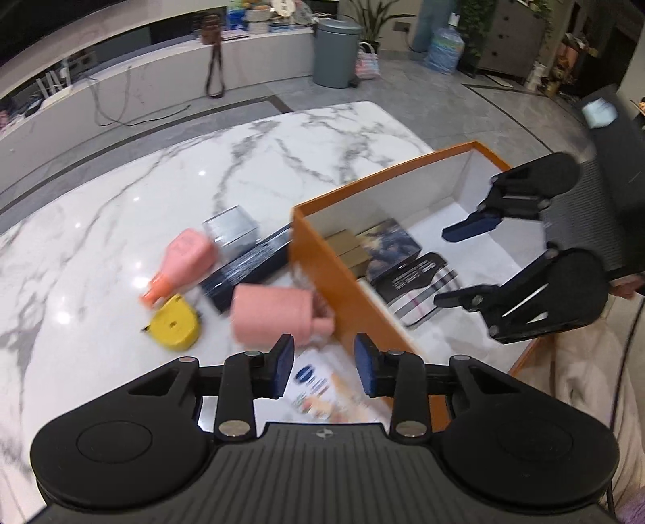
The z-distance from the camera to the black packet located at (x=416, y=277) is 33.2cm.
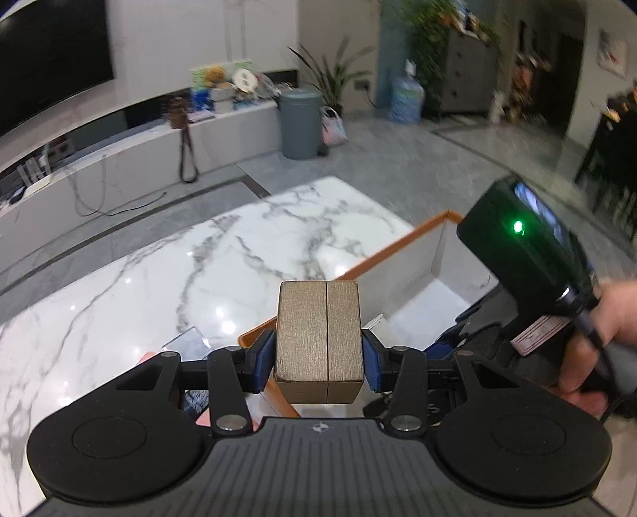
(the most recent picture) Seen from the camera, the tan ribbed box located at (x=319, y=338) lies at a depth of 13.0cm.
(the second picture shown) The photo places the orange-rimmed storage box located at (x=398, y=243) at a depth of 31.2cm.
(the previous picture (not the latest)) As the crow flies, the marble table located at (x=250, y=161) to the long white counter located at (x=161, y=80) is 129.1cm.
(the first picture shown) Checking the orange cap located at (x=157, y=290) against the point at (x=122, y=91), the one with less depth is the orange cap located at (x=157, y=290).
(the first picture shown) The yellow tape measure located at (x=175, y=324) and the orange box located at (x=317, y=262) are 16.2cm apart.
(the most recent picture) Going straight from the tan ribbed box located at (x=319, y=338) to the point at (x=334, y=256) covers 33.4cm.
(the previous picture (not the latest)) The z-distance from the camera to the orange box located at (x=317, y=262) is 25.0cm.
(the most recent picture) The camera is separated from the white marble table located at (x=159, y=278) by 42.2cm.
